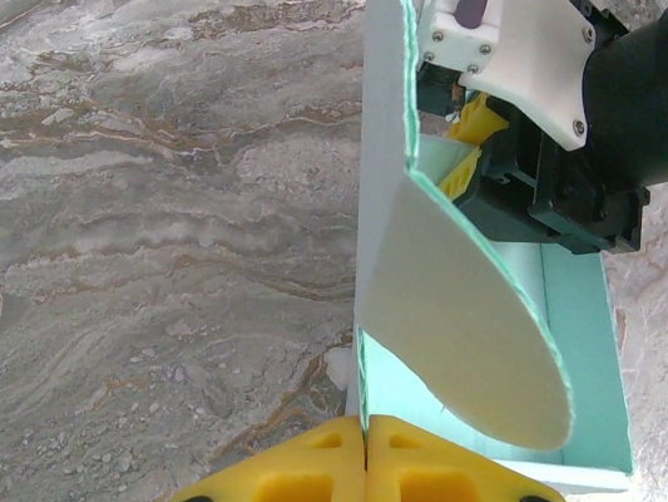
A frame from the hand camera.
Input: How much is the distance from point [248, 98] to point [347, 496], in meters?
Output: 0.271 meters
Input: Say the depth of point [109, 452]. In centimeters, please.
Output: 19.5 centimeters
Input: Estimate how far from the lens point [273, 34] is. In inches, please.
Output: 13.0 inches
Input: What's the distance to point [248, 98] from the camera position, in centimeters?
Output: 29.8 centimeters
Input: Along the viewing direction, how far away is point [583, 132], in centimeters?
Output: 16.9 centimeters
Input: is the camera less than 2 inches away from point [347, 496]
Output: no
